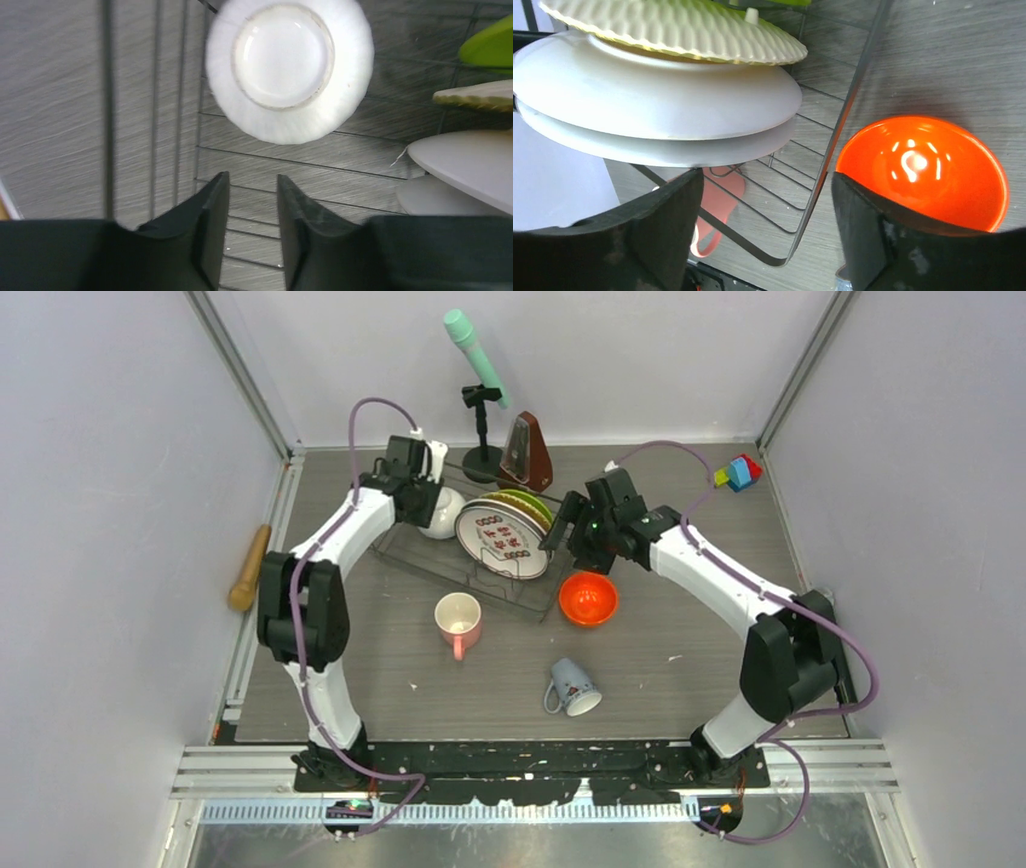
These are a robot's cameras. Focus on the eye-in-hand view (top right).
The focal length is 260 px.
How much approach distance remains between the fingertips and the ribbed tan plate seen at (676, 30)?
Around 48 millimeters.
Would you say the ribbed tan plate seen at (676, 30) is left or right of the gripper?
Left.
